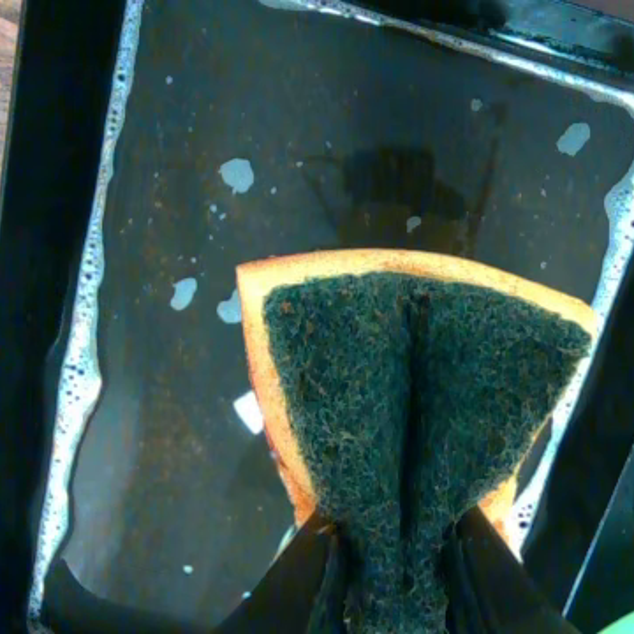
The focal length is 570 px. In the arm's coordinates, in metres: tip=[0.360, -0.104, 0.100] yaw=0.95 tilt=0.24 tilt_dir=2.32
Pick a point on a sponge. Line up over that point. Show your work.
Sponge: pixel (418, 351)
Where the gripper would land: (392, 520)
Error right in the image ≈ 0.004 m
Error up in the image ≈ 0.029 m
Image right, in the arm's axes = (cos(yaw), sin(yaw)) = (cos(0.95), sin(0.95)) = (0.582, 0.813)
Image up, in the arm's axes = (-sin(yaw), cos(yaw)) = (-0.813, 0.582)
Move = error right · image right + error up · image up = 0.004 · (0.582, 0.813) + 0.029 · (-0.813, 0.582) = (-0.021, 0.020) m
Target = tip + move = (0.360, -0.104) + (-0.021, 0.020) = (0.339, -0.084) m
Length of the move = √((-0.021)² + 0.020²) = 0.029 m
Already lined up (within 0.02 m)? 0.029 ≥ 0.02, so no
